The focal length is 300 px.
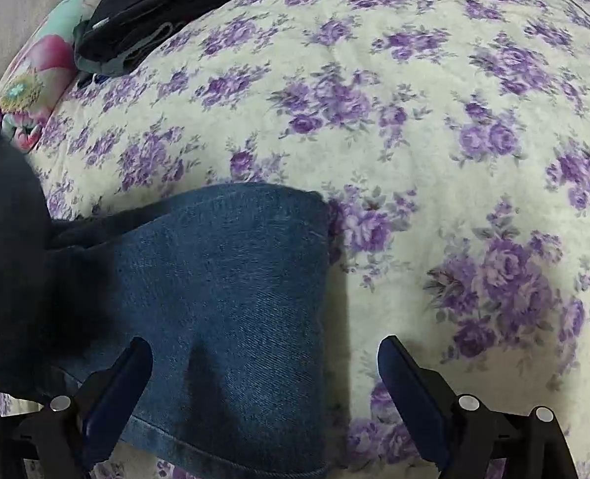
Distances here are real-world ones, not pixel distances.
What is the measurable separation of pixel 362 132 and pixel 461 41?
0.135 metres

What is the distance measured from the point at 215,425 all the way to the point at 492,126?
0.714 ft

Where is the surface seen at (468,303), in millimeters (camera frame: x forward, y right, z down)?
(126, 83, 29)

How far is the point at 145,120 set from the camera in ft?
0.831

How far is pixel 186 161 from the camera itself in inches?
8.22

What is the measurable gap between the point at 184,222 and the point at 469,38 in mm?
256

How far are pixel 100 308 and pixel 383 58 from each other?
0.825ft

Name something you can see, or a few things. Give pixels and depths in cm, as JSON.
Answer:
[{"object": "bedspread", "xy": [438, 128], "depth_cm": 16.1}]

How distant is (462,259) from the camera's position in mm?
133

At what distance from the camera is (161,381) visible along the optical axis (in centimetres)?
12.0

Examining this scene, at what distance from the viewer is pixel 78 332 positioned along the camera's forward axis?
13.8cm

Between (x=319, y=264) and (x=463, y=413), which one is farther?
(x=319, y=264)

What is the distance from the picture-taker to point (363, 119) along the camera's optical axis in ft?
0.582

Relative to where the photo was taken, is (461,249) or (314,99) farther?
(314,99)

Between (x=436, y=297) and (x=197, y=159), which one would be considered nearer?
(x=436, y=297)

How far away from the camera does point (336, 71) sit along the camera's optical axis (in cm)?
19.9

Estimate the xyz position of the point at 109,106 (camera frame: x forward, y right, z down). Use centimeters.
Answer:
(29.9, -22.3, -16.9)

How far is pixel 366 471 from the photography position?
107 mm
